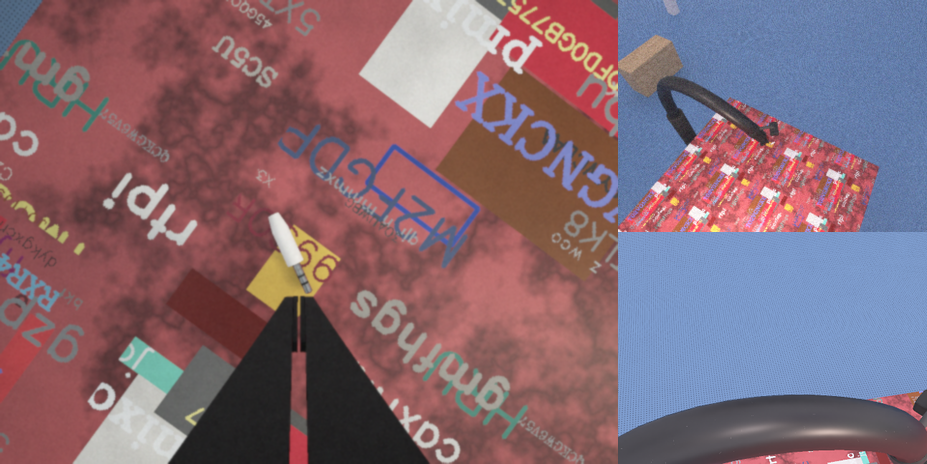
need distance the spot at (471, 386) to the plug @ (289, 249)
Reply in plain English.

Roughly 10.2 centimeters in a straight line.

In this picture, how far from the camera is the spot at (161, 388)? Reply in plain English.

It's about 14.7 centimeters away.

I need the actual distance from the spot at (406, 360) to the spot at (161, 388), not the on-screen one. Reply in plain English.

10.8 centimeters

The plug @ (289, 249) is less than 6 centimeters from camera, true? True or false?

false

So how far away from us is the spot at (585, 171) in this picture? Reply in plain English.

Depth: 14.9 centimeters.

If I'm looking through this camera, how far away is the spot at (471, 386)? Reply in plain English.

It's 14.9 centimeters away.

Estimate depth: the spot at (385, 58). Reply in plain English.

Depth: 14.7 centimeters.

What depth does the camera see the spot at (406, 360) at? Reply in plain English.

Looks like 14.9 centimeters.

